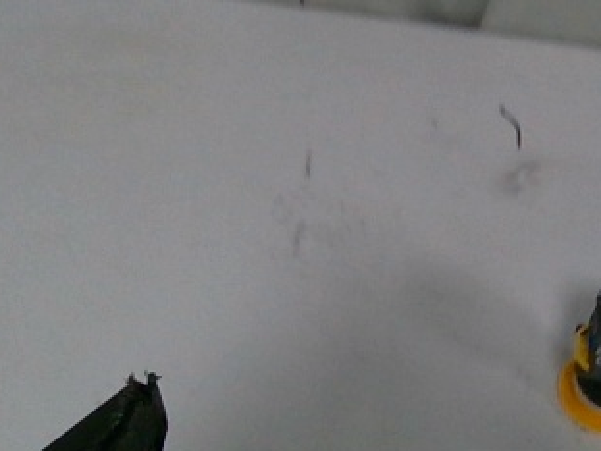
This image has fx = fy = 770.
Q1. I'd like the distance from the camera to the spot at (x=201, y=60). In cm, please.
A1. Roughly 47.4 cm.

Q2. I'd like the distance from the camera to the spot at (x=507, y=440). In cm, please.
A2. Roughly 32.5 cm.

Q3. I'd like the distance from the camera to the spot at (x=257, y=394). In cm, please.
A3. Roughly 33.9 cm.

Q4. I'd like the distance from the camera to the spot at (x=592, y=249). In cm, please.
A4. Roughly 38.9 cm.

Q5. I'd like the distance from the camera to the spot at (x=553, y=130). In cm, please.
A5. Roughly 44.4 cm.

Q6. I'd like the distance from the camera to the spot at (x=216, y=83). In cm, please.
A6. Roughly 46.2 cm.

